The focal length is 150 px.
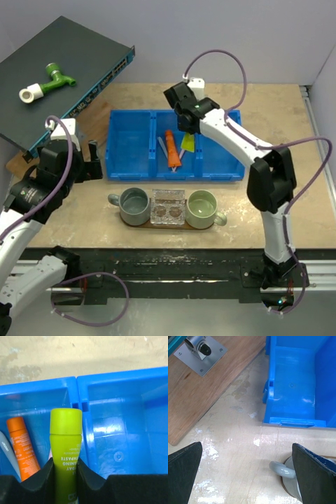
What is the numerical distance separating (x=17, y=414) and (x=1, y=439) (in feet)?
0.17

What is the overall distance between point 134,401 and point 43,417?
0.17 meters

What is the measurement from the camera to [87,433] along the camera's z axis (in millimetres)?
172

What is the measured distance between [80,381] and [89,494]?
13.2cm

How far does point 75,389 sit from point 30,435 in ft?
0.47

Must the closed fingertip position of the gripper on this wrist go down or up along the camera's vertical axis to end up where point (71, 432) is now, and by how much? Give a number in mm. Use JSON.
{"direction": "up", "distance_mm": 28}

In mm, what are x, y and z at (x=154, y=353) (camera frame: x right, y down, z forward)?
(139, -131, 318)

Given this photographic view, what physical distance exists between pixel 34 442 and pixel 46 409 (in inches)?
2.48

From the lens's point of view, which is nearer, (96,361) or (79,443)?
(79,443)

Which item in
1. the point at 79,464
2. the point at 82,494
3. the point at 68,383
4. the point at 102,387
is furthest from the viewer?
the point at 102,387

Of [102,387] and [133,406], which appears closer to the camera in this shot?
[102,387]

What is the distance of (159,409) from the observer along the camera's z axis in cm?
26.4

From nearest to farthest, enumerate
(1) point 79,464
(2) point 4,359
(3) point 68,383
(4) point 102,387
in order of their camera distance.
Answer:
1. (1) point 79,464
2. (3) point 68,383
3. (4) point 102,387
4. (2) point 4,359

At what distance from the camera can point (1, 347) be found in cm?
26.9

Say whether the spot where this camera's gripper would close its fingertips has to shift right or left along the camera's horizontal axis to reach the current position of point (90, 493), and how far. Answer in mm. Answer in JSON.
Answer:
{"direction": "right", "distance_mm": 20}

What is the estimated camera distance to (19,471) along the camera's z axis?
0.24 meters

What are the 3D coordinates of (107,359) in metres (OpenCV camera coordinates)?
(0.045, -0.117, 0.301)

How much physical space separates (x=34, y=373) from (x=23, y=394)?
4.83 inches

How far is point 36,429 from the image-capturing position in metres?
0.27

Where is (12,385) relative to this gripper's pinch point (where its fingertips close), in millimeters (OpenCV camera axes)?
(-62, -76, 18)

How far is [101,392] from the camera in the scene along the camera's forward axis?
227 millimetres

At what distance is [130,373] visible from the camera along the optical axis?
18.6 cm

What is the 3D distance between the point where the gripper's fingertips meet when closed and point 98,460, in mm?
152

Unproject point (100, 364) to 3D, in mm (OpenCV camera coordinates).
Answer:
(30, -107, 298)

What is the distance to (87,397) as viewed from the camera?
0.18 meters

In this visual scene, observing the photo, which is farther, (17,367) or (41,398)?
(17,367)

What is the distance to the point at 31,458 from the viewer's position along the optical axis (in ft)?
0.79
